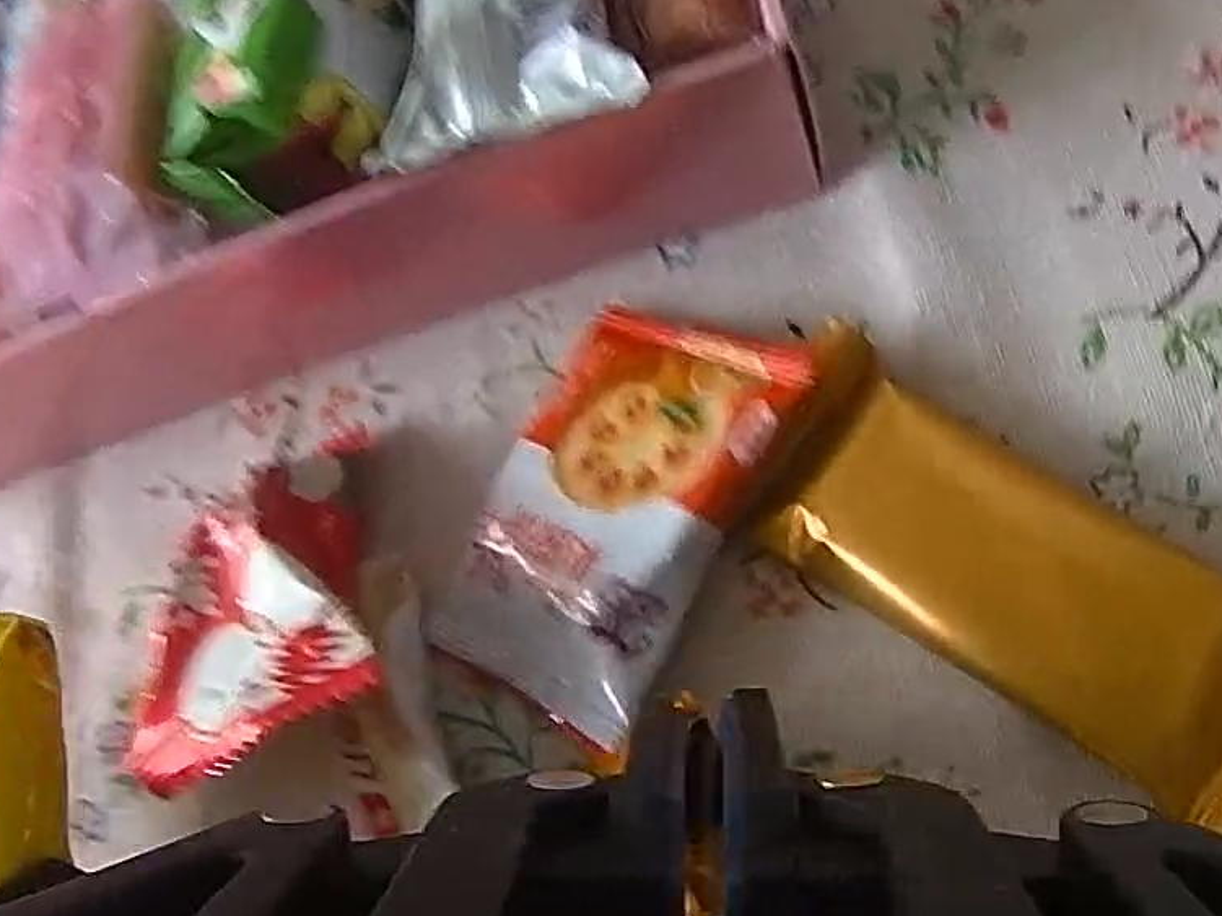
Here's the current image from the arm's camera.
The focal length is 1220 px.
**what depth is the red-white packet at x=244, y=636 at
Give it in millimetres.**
177

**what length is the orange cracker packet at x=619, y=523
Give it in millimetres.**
70

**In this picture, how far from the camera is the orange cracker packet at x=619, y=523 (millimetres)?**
197

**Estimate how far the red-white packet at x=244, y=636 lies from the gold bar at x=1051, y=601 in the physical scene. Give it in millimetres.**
123

